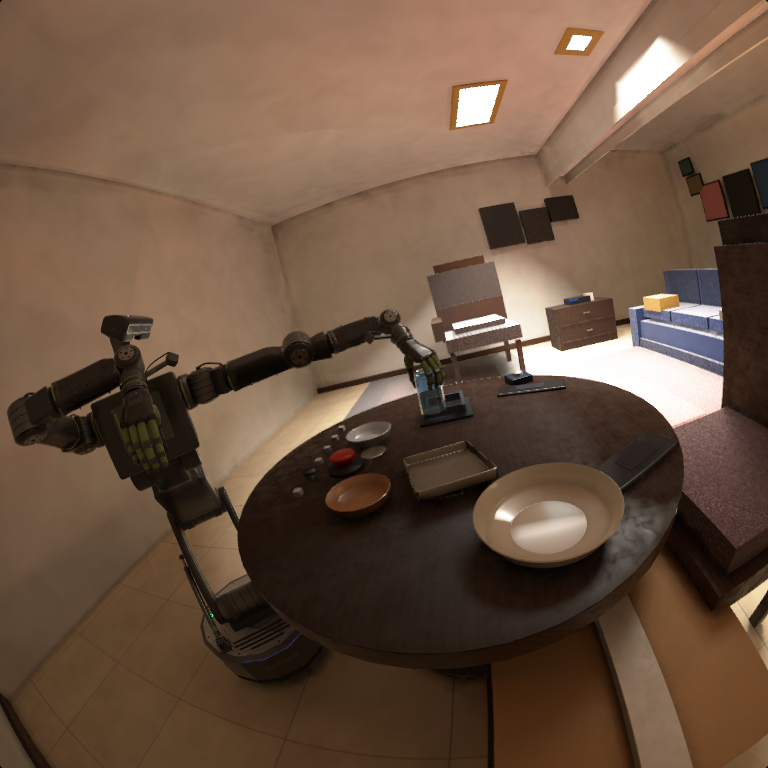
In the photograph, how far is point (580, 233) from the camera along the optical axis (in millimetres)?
4463

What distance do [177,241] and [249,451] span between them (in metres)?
2.581

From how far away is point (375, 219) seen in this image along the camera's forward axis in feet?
16.303

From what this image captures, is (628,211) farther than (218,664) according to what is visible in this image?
Yes

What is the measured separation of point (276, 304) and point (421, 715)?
17.399ft

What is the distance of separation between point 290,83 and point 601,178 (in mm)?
5308

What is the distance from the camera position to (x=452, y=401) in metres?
1.205

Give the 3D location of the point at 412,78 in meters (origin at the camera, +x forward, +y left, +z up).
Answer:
(2.030, -0.258, 2.763)

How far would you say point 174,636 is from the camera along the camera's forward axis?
107.3 centimetres

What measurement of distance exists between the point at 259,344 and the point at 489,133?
4376 mm

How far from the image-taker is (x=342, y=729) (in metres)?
0.635

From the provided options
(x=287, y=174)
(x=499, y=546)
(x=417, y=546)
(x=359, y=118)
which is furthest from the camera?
(x=287, y=174)

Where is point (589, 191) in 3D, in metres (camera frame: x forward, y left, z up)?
(4.206, -3.580, 3.353)

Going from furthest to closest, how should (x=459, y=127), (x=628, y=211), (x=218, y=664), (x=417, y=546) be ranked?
(x=628, y=211) > (x=459, y=127) > (x=218, y=664) > (x=417, y=546)

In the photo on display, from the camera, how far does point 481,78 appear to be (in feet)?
6.831

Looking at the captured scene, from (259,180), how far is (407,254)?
103.48 inches

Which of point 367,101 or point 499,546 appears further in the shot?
point 367,101

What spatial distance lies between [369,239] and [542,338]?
3345 millimetres

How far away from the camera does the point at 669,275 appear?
295.8 cm

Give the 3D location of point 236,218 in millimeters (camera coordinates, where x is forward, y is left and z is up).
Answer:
(4136, 2220, 2490)

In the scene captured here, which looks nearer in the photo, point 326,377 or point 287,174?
point 287,174

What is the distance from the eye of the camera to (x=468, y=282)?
419.1 cm

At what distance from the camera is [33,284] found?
125.0 cm
